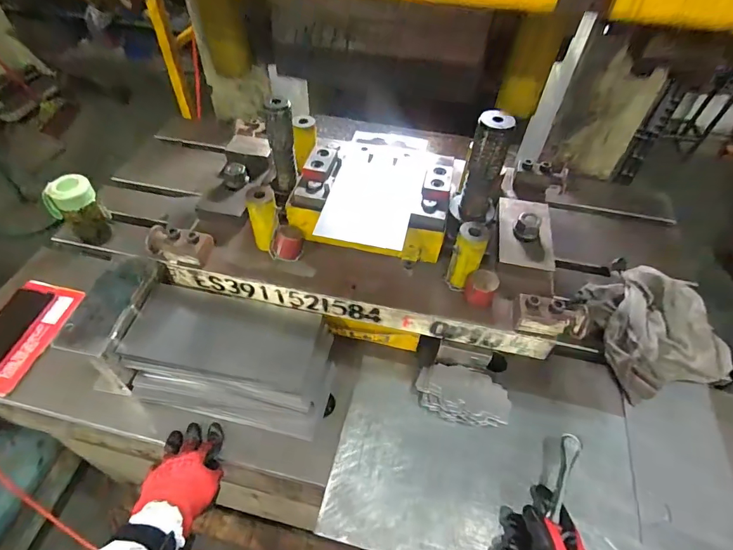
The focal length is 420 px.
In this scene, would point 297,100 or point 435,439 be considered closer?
point 435,439

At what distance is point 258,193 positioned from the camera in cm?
59.7

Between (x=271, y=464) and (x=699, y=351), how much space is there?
70.2 centimetres

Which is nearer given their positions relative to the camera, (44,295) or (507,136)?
(507,136)

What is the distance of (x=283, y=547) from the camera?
1.141m

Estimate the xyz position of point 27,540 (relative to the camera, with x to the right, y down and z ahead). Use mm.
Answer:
(-1036, 811, 1245)

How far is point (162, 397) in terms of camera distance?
1.989 feet

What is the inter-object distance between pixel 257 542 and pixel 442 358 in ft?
3.033

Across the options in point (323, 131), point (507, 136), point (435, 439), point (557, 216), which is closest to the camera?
point (507, 136)

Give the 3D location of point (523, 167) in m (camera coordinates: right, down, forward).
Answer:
(0.280, -0.192, 0.754)

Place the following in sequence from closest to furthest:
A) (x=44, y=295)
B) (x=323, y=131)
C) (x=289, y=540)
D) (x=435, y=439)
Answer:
1. (x=435, y=439)
2. (x=44, y=295)
3. (x=289, y=540)
4. (x=323, y=131)

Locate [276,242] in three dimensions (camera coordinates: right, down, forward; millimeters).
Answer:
(-134, -48, 621)

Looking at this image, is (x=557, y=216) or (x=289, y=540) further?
(x=289, y=540)

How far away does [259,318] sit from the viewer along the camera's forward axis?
0.621 m

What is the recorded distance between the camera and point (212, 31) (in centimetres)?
39.9

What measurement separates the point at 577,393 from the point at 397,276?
0.339 metres

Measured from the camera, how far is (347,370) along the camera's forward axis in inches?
26.12

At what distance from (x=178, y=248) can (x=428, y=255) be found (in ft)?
1.224

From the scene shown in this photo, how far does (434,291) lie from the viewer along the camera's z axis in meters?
0.618

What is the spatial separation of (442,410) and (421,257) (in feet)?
0.741

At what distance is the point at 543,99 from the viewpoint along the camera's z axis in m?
1.032

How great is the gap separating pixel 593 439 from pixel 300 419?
42.6 cm

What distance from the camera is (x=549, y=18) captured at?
0.357 metres
